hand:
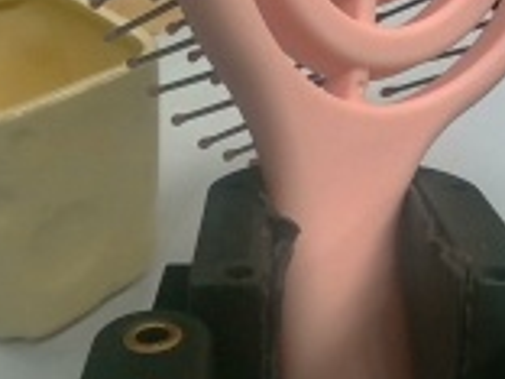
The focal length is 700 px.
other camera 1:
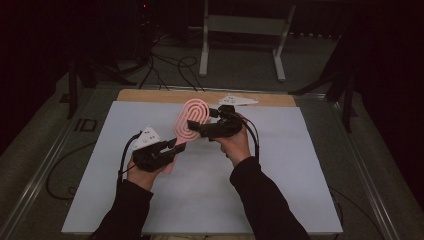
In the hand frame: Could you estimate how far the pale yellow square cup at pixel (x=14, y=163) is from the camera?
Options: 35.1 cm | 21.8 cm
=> 21.8 cm
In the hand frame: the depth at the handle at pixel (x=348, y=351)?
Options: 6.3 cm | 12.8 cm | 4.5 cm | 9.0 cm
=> 9.0 cm
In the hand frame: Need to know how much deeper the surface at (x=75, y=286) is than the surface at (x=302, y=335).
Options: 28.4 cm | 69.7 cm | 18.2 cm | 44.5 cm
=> 18.2 cm
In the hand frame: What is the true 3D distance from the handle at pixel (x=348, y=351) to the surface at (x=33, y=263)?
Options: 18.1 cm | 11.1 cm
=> 18.1 cm
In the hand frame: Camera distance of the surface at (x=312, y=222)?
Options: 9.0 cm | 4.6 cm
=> 9.0 cm
